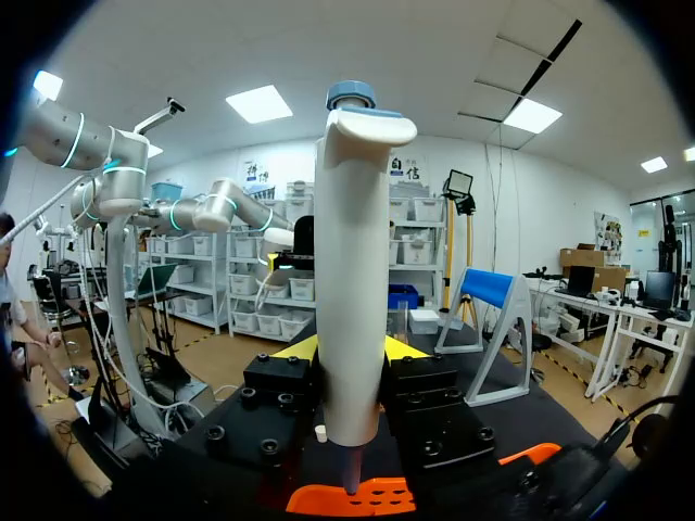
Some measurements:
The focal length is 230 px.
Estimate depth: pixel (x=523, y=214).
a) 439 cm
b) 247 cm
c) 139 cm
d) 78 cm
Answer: b
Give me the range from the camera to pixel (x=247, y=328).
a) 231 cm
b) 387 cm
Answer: a
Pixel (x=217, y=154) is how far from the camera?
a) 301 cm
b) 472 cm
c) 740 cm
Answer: a
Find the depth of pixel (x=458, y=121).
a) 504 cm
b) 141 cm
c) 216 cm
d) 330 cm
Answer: c
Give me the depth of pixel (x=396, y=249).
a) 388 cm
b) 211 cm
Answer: b
